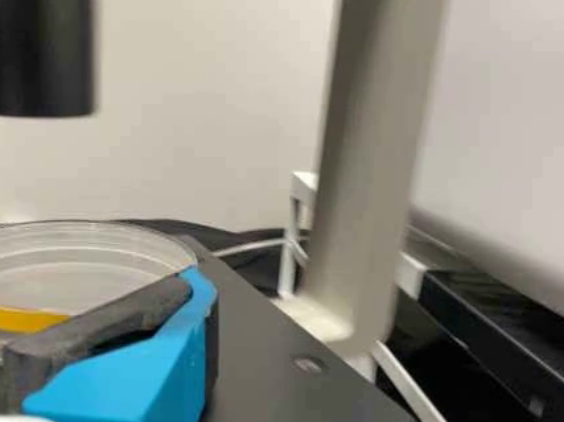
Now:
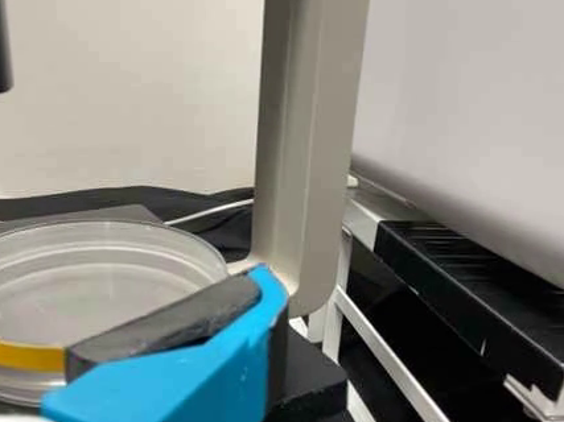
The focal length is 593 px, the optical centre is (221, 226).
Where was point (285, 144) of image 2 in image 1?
[346, 183]
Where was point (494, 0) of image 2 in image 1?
[558, 56]
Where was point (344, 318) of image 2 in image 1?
[377, 365]
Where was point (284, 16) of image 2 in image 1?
[355, 58]
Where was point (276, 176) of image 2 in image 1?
[333, 215]
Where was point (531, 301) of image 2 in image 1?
out of view
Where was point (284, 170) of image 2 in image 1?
[343, 210]
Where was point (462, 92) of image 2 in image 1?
[520, 145]
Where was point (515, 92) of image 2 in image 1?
out of view
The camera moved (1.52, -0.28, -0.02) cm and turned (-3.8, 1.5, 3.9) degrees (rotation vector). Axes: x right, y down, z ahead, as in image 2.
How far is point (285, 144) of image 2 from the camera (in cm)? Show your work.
Same point in image 1: (346, 183)
Lens distortion: small
With the camera's turn undone = (346, 183) rotated by (3.8, -1.5, -3.9) degrees = (326, 136)
Shift in x = 326 − 285 = 41 px
Pixels from centre = 326 − 221 = 105 px
Depth = (focal length × move right − pixels from centre × move ahead) ÷ shift = (593 × 1.52 − 105 × (-0.02)) ÷ 41 = (901.36 − (-2.1)) ÷ 41 = 903.46 ÷ 41 = 22.0 cm
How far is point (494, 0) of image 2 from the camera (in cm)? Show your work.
Same point in image 1: (558, 56)
Lens distortion: small
With the camera's turn undone = (558, 56) rotated by (3.8, -1.5, -3.9) degrees = (531, -7)
Shift in x = 531 − 494 = 37 px
Pixels from centre = 531 − 221 = 310 px
Depth = (focal length × move right − pixels from centre × move ahead) ÷ shift = (593 × 1.52 − 310 × (-0.02)) ÷ 37 = (901.36 − (-6.2)) ÷ 37 = 907.56 ÷ 37 = 24.5 cm
